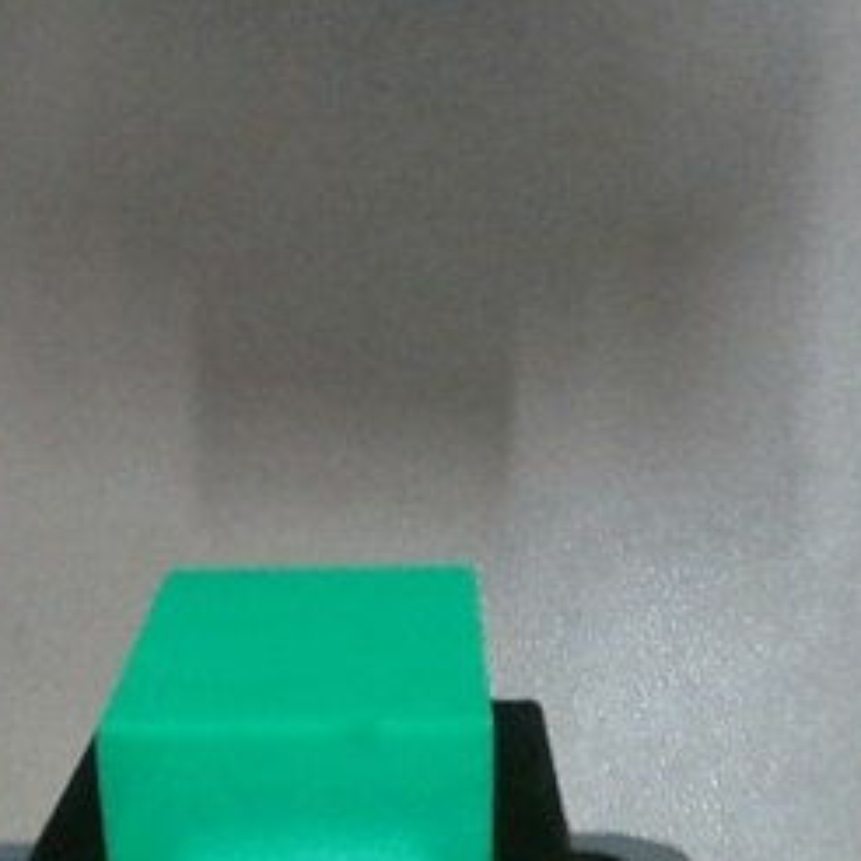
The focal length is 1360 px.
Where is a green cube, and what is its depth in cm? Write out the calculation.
Location: (299, 740)
Endpoints: (107, 817), (492, 811)
Size in the image = √((492 − 107)² + (817 − 811)²) = 385 px
Physical size ≈ 3.4 cm
Depth = focal length × physical size / size in the image = 1360 × 3.4 / 385 = 12.0 cm
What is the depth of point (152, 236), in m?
0.22
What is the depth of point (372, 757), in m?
0.12
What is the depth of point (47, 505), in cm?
22.1
